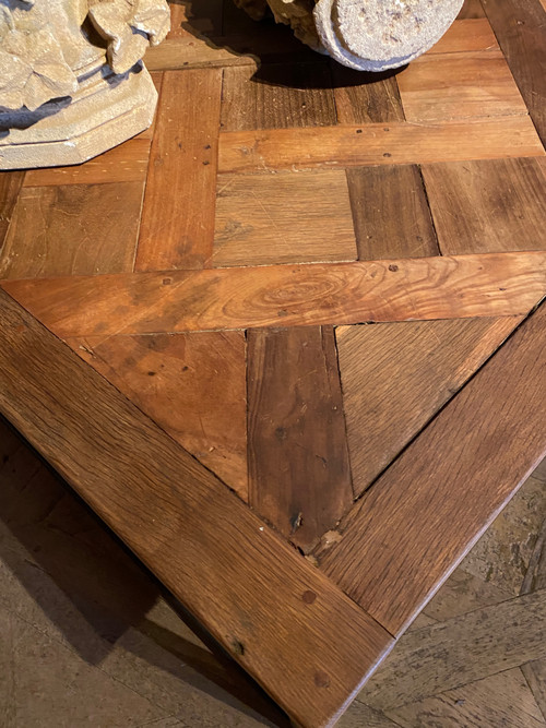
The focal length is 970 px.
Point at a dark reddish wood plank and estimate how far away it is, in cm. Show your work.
Position in the image: (296, 432)
Opposite edges: (289, 330), (305, 550)
Size in the image = sqrt((305 - 289)^2 + (550 - 330)^2) = 221 px
Physical size ≈ 21.3 cm
Distance = focal length * physical size / size in the image = 970 * 21.3 / 221 = 93.5 cm
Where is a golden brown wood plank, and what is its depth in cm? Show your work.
Position in the image: (378, 144)
Opposite edges: (221, 153), (537, 138)
Size in the image = sqrt((537 - 221)^2 + (153 - 138)^2) = 316 px
Physical size ≈ 38.6 cm
Distance = focal length * physical size / size in the image = 970 * 38.6 / 316 = 118.5 cm
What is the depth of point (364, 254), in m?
1.071
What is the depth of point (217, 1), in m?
1.400
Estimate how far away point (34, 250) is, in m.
1.097
